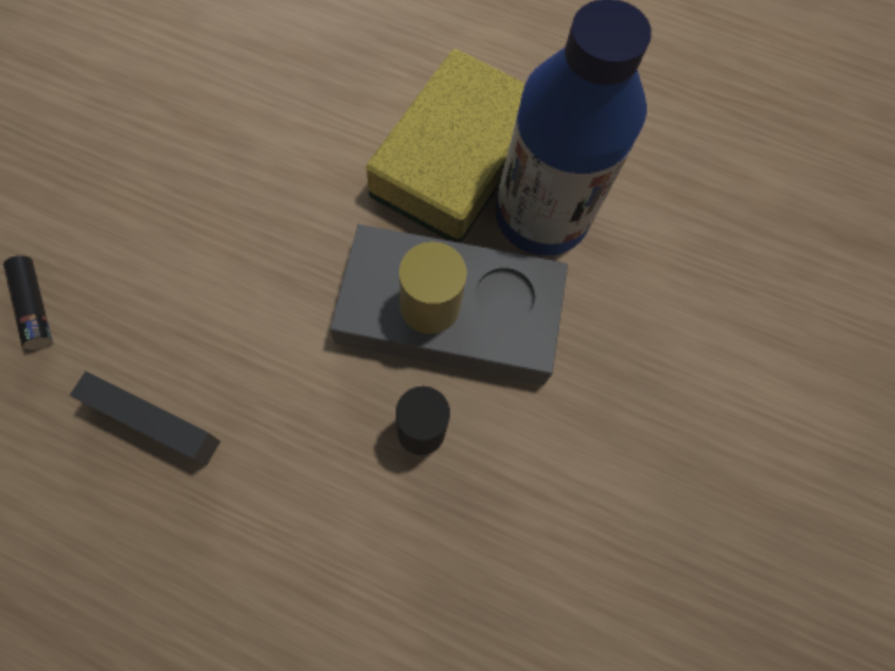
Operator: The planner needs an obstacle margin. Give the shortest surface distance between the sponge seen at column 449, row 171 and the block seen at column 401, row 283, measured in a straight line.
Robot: approx. 0.9cm
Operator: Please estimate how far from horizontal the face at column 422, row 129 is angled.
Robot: approx. 0 degrees
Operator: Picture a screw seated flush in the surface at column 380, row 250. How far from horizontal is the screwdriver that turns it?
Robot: approx. 90 degrees
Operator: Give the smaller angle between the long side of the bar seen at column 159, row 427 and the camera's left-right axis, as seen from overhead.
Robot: approx. 25 degrees
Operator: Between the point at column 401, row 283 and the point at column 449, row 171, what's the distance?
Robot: approx. 8.8cm
